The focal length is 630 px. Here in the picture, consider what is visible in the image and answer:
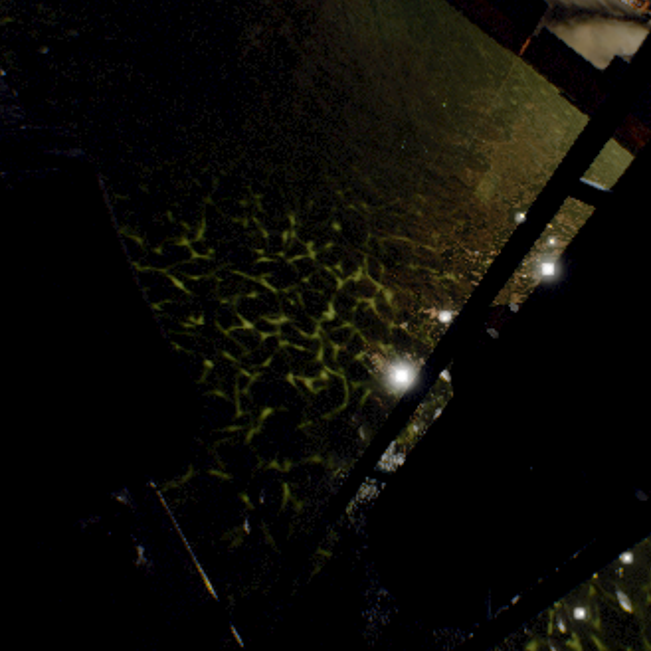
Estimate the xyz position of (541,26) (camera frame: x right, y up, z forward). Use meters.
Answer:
(4.09, 5.66, 11.03)

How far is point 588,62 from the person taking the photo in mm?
10580

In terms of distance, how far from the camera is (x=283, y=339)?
10.7 metres

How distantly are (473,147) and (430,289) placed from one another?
3515 millimetres

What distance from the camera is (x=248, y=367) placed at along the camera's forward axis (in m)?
10.1

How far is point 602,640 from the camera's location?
8.68 metres

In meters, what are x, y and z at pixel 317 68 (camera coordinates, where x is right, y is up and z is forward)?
(-0.13, 6.56, 15.63)

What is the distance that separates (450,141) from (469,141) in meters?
0.55

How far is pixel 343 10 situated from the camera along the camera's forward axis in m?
14.8

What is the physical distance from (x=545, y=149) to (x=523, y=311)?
33.5ft

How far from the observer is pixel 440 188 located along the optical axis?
13690 millimetres

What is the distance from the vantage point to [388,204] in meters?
13.5

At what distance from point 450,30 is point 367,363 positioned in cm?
733

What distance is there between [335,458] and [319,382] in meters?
1.27

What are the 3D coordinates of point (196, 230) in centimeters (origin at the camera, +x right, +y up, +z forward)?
(-221, 175, 1159)

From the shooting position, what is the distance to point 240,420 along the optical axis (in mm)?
9247

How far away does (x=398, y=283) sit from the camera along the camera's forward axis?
12223mm
